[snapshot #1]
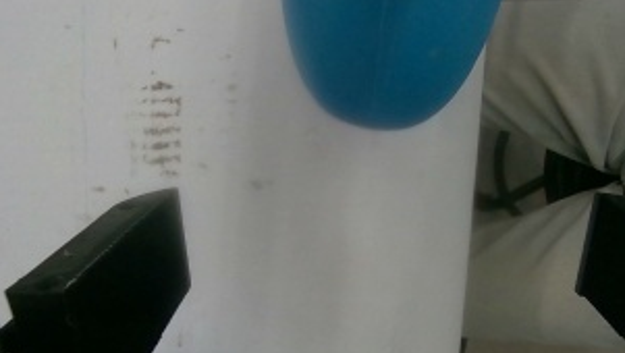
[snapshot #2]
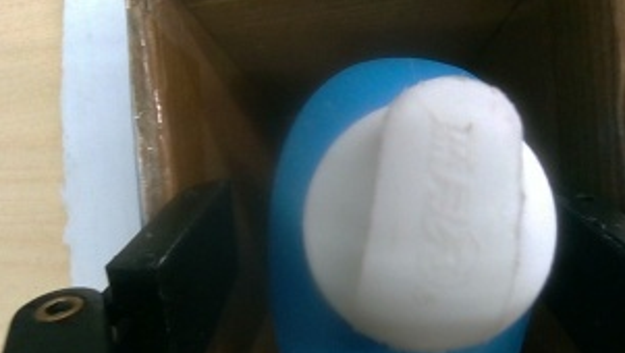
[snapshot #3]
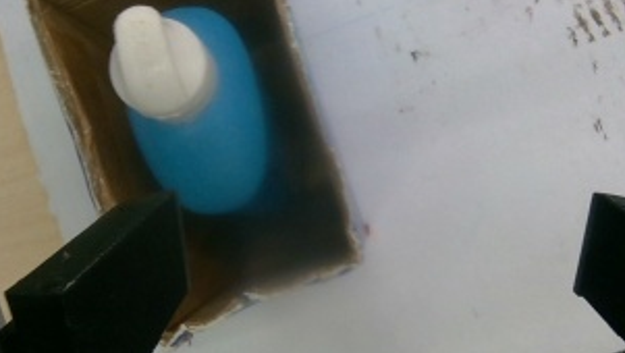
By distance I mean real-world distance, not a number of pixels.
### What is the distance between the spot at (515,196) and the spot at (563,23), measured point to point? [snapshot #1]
The 3D distance between the spot at (515,196) and the spot at (563,23) comes to 48.5 cm.

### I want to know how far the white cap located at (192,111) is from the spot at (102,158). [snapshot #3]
The real-world distance between the white cap located at (192,111) and the spot at (102,158) is approximately 5.9 cm.

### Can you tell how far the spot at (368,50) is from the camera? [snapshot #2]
From the lens, the spot at (368,50) is about 13.7 cm away.

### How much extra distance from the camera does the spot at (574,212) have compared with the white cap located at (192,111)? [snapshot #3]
The spot at (574,212) is more remote from the camera than the white cap located at (192,111) by 16.0 cm.

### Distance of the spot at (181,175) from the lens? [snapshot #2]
In camera coordinates, the spot at (181,175) has a depth of 8.9 cm.

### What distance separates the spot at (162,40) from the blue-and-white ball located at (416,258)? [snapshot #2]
From the spot at (162,40) to the blue-and-white ball located at (416,258) it is 7.8 cm.

